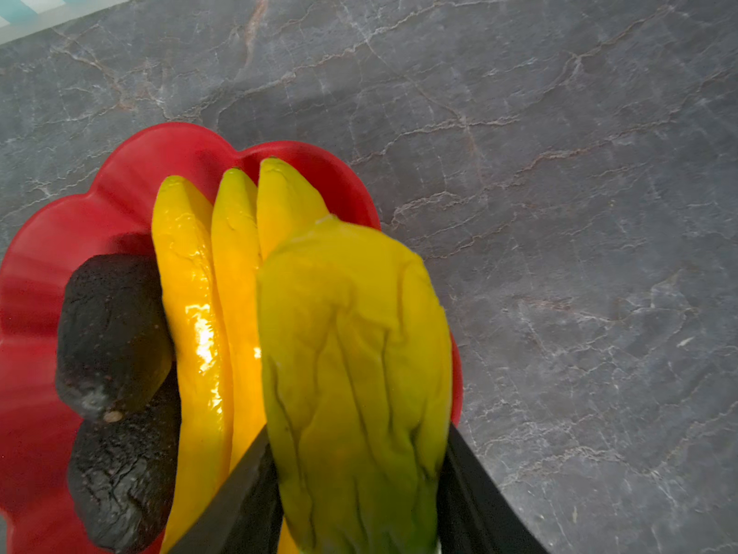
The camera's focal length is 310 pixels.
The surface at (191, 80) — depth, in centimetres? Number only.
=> 21.1
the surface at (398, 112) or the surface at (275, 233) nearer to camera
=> surface at (275, 233)
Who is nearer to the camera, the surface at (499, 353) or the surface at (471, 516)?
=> surface at (471, 516)
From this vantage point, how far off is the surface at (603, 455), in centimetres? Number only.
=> 16.9
